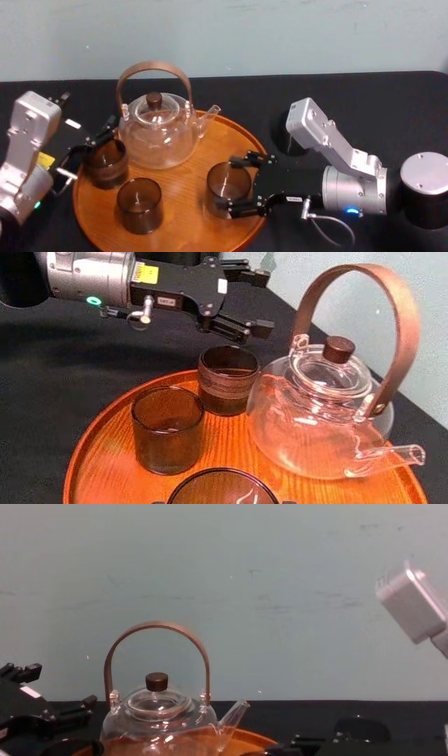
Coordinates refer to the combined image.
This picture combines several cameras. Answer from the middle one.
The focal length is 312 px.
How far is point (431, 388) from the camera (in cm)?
41.8
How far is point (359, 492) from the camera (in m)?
0.305
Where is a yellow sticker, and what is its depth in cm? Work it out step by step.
Location: (150, 274)
Opposite edges: (134, 271), (158, 275)
Span in the image = √((158 − 134)² + (275 − 271)²) = 24 px
Physical span ≈ 2.5 cm
Depth = focal length × physical span / span in the image = 312 × 2.5 / 24 = 32.5 cm
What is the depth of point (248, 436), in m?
0.353
